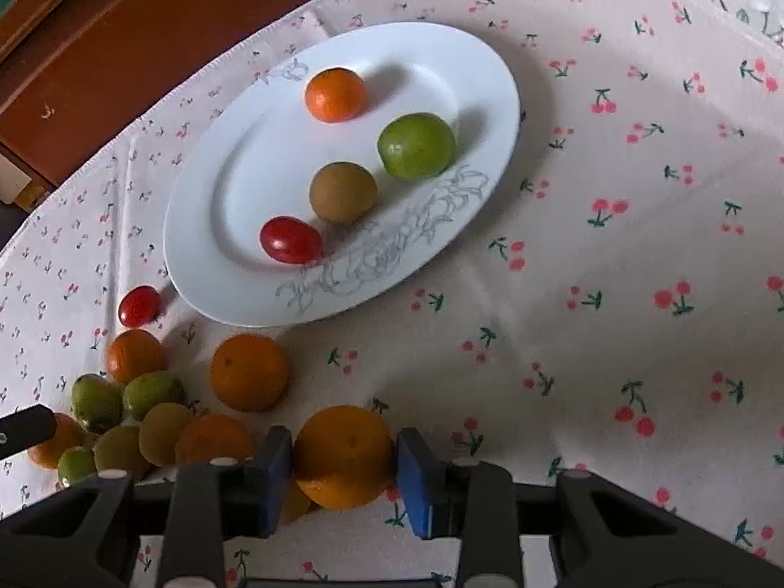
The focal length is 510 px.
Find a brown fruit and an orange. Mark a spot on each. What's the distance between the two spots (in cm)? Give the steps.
Brown fruit: pixel (343, 193), depth: about 21.1 cm
Orange: pixel (344, 456), depth: about 13.2 cm
Offset across the image: about 8.9 cm
Depth offset = 21.1 - 13.2 = 7.9 cm
Total distance = sqrt(offset across the image^2 + depth offset^2) = sqrt(8.9^2 + 7.9^2) = 11.9 cm
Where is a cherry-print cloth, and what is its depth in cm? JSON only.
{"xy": [655, 243], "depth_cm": 15.7}
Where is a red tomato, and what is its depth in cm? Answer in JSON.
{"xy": [290, 241], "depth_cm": 21.8}
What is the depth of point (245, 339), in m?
0.202
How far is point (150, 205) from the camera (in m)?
0.332
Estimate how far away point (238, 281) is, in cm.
23.9
